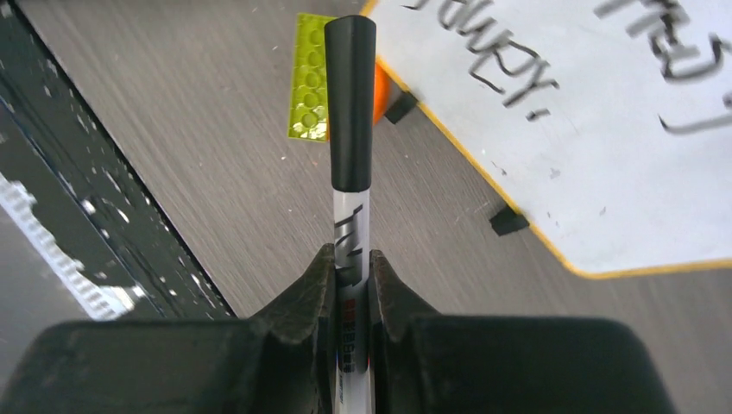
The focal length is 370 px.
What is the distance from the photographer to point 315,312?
0.084m

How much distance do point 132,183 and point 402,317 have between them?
356 millimetres

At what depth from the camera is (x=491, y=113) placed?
27.5 centimetres

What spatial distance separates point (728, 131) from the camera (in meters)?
0.199

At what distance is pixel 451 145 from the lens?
338mm

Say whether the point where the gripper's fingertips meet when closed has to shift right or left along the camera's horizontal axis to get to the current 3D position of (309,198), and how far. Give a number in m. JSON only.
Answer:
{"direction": "left", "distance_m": 0.046}

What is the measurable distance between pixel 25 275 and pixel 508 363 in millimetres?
490

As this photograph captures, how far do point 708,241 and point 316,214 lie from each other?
0.969ft

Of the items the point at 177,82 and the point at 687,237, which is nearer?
the point at 687,237

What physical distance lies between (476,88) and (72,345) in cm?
27.7

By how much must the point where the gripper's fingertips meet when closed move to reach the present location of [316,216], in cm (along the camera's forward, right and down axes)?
(20.6, -4.0, -1.4)

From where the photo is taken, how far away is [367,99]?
0.298 feet

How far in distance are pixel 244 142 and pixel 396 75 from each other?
14.9cm

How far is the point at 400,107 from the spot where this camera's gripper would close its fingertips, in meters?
0.186

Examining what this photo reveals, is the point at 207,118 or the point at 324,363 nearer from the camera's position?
the point at 324,363

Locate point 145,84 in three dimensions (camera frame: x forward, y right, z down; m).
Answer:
(0.331, -0.193, -0.113)

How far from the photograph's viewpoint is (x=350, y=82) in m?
0.088

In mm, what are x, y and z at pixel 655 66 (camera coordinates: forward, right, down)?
(197, 157, -77)

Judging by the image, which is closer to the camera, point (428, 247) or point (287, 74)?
point (287, 74)

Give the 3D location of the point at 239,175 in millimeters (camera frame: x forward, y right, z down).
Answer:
(348, -114, -34)

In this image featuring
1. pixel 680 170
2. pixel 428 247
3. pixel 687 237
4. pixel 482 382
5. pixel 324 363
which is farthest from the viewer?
pixel 428 247

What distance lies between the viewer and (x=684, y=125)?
208 millimetres

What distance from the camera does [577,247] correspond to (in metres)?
0.314

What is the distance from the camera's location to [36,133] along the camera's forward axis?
1.117 feet

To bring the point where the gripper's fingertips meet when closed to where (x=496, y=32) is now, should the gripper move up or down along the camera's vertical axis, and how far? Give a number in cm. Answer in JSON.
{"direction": "up", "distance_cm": 13.0}

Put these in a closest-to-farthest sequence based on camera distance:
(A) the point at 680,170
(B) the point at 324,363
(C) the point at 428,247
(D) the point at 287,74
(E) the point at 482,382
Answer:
1. (E) the point at 482,382
2. (B) the point at 324,363
3. (A) the point at 680,170
4. (D) the point at 287,74
5. (C) the point at 428,247

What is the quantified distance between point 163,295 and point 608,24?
0.419 m
